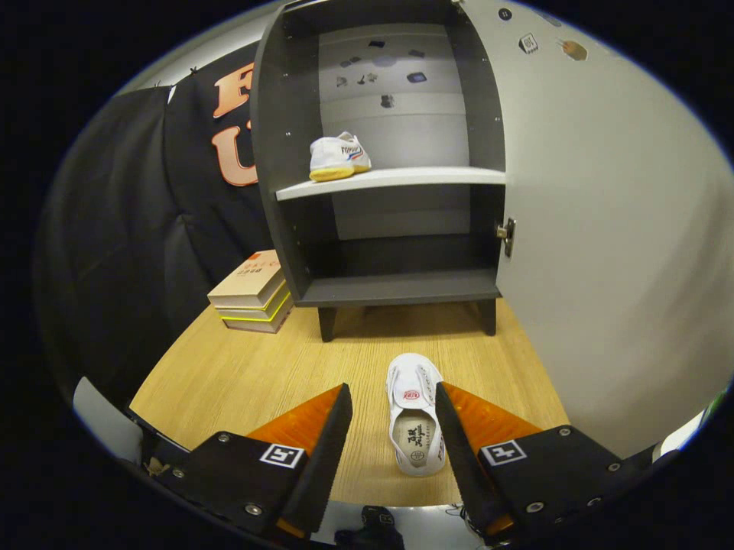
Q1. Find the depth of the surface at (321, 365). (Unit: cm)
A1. ~41.7cm

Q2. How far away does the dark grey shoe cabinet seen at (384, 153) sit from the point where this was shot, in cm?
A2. ~51.1cm

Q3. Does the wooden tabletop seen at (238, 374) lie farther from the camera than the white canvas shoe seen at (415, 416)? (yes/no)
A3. Yes

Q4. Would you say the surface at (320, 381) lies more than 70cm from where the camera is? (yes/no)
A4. No

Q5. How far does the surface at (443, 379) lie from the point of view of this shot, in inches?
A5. ~12.9in

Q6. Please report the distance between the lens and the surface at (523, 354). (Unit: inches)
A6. ~14.0in

